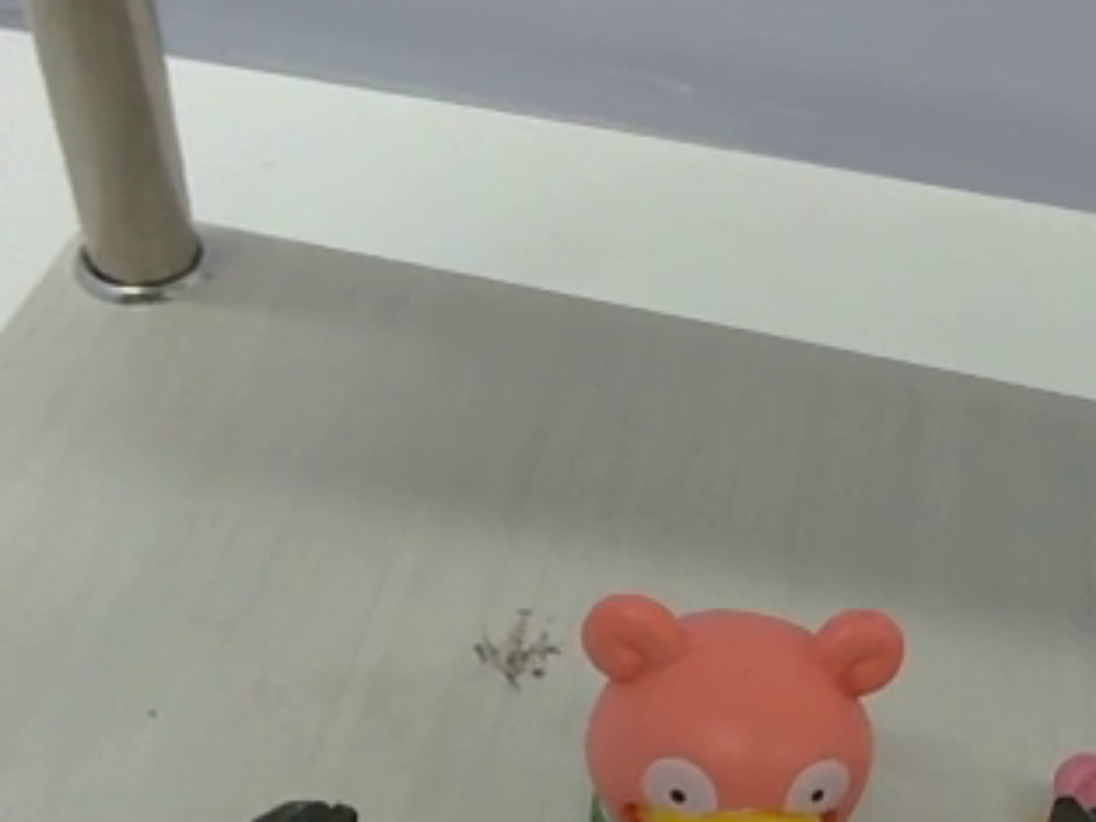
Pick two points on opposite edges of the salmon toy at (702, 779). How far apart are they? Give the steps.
Actual size ≈ 3.9 cm
Endpoints: (591, 773), (864, 790)
Size in the image = sqrt((864 - 591)^2 + (790 - 773)^2) = 274 px
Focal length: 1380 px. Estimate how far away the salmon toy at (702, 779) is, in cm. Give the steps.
Depth = focal length * actual size / size in the image = 1380 * 3.9 / 274 = 19.6 cm
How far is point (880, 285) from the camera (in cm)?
46.0
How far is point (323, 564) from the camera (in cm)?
27.3
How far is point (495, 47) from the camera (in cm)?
49.7
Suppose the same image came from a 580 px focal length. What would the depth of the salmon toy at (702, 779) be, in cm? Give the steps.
Depth = focal length * actual size / size in the image = 580 * 3.9 / 274 = 8.3 cm
